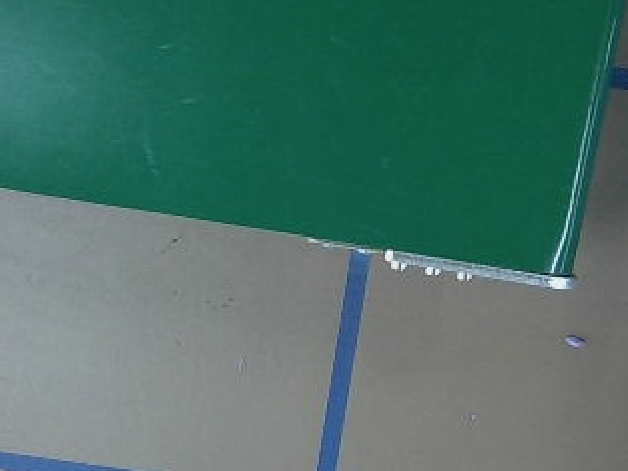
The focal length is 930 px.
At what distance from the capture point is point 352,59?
37.3 cm

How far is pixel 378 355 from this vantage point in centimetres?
47.0

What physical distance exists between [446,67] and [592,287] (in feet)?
0.502

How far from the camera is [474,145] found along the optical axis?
375 millimetres

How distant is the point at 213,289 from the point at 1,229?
109 mm

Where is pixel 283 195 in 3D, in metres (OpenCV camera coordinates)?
(-0.012, -0.017, 0.384)

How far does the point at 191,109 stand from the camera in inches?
15.00

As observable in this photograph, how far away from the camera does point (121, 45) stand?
0.380m

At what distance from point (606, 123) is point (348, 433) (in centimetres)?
20.3

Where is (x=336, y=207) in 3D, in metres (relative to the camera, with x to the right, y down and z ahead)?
(0.009, -0.012, 0.382)

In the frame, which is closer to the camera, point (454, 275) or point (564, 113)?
point (564, 113)

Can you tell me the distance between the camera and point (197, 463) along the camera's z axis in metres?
0.487

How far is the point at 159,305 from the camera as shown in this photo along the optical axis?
472mm

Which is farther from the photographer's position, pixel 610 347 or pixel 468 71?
pixel 610 347

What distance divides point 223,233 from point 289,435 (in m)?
0.111

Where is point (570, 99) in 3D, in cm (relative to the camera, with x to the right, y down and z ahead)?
(10.4, -5.5, 36.9)

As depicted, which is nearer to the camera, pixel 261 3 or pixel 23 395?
pixel 261 3

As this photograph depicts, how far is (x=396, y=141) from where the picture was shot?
1.236 feet

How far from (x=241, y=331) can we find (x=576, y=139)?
196 mm

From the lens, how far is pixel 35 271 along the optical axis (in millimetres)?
473

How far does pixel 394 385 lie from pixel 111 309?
14.8 centimetres
